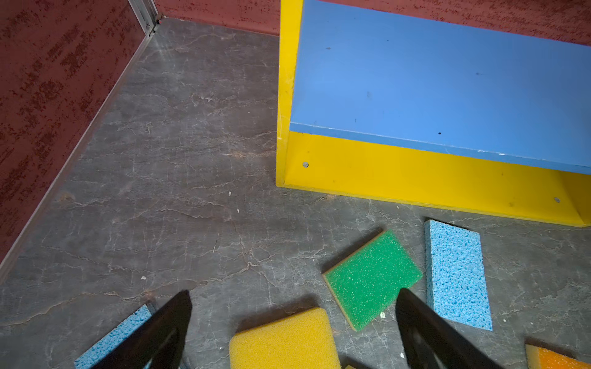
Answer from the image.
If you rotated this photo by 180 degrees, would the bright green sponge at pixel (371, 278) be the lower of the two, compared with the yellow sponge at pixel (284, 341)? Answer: yes
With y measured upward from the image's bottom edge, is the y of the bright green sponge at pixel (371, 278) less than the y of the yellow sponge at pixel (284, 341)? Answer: no
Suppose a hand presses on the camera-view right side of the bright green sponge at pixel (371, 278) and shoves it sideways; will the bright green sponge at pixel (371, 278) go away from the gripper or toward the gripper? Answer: toward the gripper
